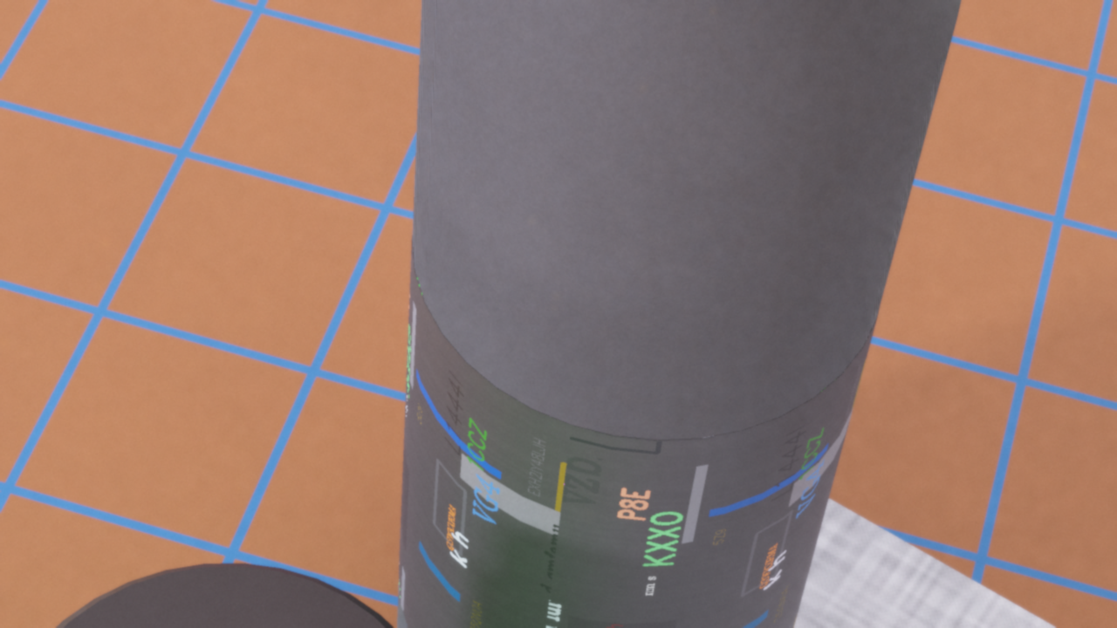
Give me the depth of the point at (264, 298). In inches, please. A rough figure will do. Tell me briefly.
Approximately 26 inches.
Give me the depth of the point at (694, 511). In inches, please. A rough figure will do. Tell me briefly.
Approximately 19 inches.
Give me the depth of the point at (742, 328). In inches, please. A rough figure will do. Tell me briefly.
Approximately 17 inches.
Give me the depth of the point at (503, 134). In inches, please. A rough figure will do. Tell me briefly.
Approximately 16 inches.
